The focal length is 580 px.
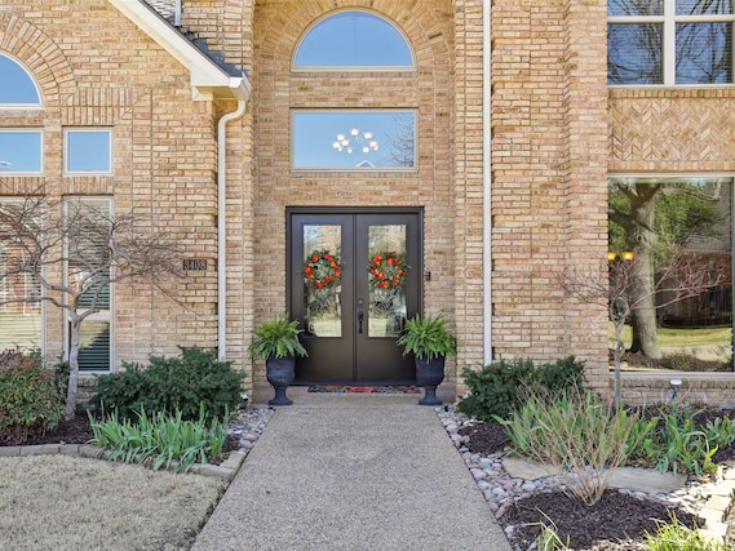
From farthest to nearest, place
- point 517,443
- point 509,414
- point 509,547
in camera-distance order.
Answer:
point 509,414 > point 517,443 > point 509,547

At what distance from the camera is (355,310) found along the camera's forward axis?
27.3ft

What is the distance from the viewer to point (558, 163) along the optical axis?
7.01 m

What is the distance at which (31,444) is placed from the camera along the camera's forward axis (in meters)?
5.31

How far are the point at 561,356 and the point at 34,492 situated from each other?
552 centimetres

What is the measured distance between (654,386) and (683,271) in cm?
140

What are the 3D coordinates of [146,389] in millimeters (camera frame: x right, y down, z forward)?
(-2238, 1151, 5822)

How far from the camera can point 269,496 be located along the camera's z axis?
4.32 metres

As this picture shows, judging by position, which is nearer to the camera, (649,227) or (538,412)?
(538,412)

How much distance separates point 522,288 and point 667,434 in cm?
230

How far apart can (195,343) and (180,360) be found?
1.92 ft

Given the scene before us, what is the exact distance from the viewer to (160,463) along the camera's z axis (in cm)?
466

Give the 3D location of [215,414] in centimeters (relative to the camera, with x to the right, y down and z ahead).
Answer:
(-156, 143, 590)

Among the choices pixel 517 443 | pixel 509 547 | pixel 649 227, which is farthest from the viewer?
pixel 649 227

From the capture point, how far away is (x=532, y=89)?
7.01m

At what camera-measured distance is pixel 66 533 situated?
3.48 m

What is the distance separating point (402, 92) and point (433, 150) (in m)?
0.93

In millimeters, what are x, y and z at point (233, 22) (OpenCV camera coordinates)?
(-1648, -3103, 7078)

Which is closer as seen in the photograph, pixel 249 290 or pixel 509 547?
pixel 509 547

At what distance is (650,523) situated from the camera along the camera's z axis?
3.65 metres

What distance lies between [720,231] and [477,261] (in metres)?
2.94

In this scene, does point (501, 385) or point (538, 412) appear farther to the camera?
point (501, 385)

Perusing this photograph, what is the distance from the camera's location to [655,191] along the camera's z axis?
7.14 m
